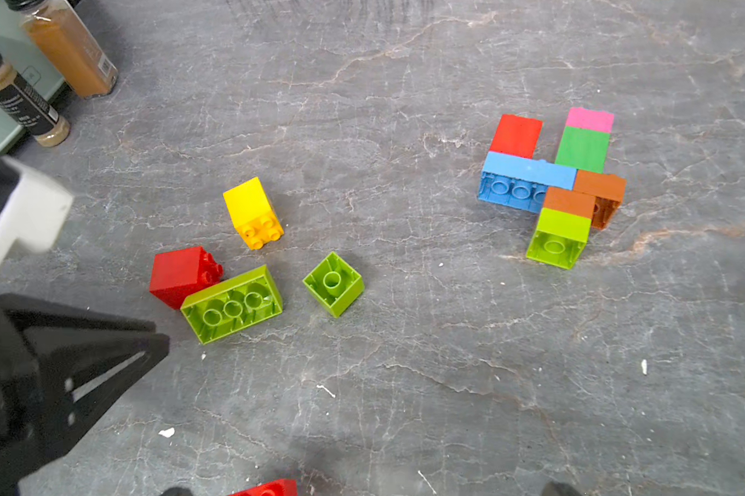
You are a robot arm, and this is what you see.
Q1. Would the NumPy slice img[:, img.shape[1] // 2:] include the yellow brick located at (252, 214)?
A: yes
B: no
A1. B

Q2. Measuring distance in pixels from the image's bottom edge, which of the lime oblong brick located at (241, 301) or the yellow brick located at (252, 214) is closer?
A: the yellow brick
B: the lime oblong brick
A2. B

